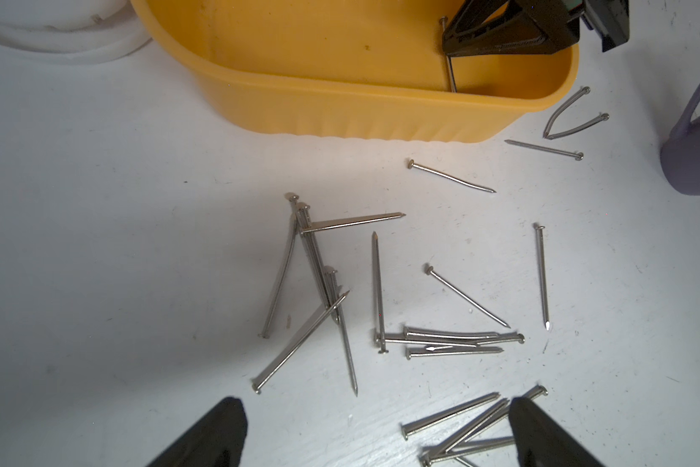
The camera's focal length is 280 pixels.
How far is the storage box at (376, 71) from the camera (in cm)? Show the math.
Real size: about 21.8 cm
Edge pixels: (188, 71), (578, 71)
Size in the image = 578 - 188 = 390 px
Depth = focal length * real size / size in the image = 280 * 21.8 / 390 = 15.7 cm
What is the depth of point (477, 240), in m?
0.22
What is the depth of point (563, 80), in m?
0.18
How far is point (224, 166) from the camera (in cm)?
18.0
